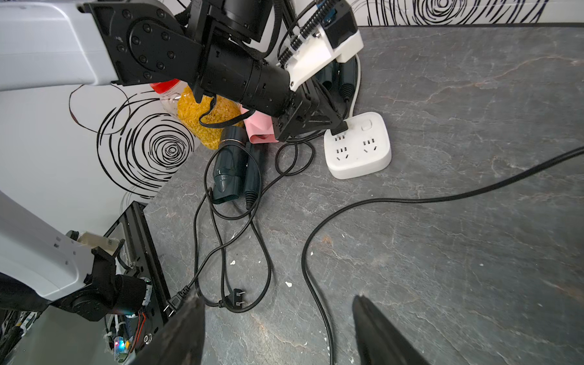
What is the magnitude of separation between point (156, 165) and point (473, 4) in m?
0.812

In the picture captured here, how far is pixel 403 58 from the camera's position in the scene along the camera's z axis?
0.437 metres

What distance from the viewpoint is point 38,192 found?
49.6 centimetres

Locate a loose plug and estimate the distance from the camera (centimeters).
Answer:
[238,298], 34.2 centimeters

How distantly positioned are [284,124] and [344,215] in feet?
0.515

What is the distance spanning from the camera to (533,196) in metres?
0.257

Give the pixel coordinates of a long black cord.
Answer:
[412,201]

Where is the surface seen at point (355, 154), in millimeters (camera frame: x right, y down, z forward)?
(97, -40, 345)

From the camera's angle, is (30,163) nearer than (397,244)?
No

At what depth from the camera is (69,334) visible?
47.5 centimetres

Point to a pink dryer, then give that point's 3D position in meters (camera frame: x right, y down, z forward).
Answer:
(258,124), at (-0.071, -0.113, 0.455)

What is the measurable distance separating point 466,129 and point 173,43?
377 millimetres

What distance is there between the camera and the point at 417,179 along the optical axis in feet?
1.045

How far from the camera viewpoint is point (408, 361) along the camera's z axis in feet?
0.204

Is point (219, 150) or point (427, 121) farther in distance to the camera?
point (219, 150)

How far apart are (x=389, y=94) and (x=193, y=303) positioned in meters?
0.438

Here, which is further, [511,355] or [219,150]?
[219,150]

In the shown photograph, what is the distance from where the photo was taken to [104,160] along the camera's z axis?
0.553m

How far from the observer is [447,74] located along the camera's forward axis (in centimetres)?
37.8

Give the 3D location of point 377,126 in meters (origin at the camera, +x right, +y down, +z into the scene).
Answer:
(0.133, -0.082, 0.352)
